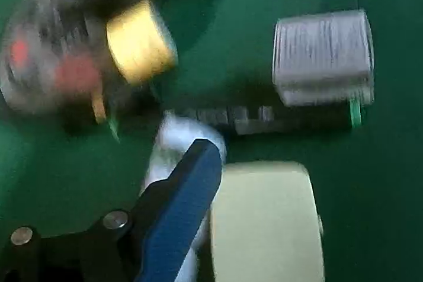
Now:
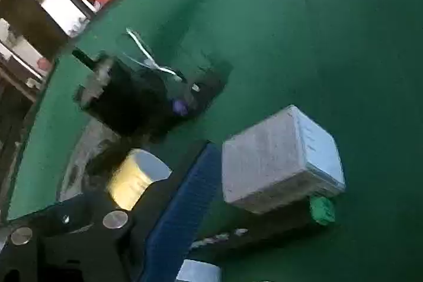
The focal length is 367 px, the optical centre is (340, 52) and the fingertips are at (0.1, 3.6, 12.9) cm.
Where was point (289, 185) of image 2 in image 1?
[343, 79]
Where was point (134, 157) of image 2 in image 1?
[147, 14]
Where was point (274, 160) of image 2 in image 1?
[337, 52]
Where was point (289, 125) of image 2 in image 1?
[356, 27]
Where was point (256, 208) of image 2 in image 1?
[292, 95]
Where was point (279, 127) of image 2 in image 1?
[346, 25]
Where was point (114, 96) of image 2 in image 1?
out of view
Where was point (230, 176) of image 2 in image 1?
[284, 57]
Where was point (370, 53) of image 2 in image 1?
out of view
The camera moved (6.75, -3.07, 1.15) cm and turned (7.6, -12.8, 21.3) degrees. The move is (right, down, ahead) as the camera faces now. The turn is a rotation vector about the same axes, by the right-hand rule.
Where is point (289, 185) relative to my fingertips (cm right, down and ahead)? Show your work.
In image 1: (343, 79)
Lens distortion: small
With the camera's turn undone = (343, 79) rotated by (-7.6, 12.8, -21.3) degrees = (445, 111)
Disparity in x = 445 - 289 = 156 px
Pixels from centre = 445 - 340 = 105 px
Depth = (focal length * move right - pixels from centre * move ahead) / disparity = (367 * 6.75 - 105 * 1.15) / 156 = (2477.25 - 120.75) / 156 = 2356.5 / 156 = 15.1 cm
Right of the camera: about -2.2 cm
Down from the camera: about 5.8 cm
From the fingertips = (right, down, depth) - fingertips = (-2.2, 5.8, 15.1) - (0.1, 3.6, 12.9) = (-2.3, 2.2, 2.2) cm
Between the fingers? no
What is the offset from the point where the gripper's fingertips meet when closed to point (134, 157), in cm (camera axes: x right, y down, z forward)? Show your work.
In image 1: (147, 14)
Lens distortion: too large to triangulate
Depth by eye: about 20.2 cm
Right of the camera: about -13.3 cm
Down from the camera: about 6.8 cm
From the fingertips = (right, down, depth) - fingertips = (-13.3, 6.8, 20.2) - (0.1, 3.6, 12.9) = (-13.4, 3.2, 7.3) cm
Between the fingers? no
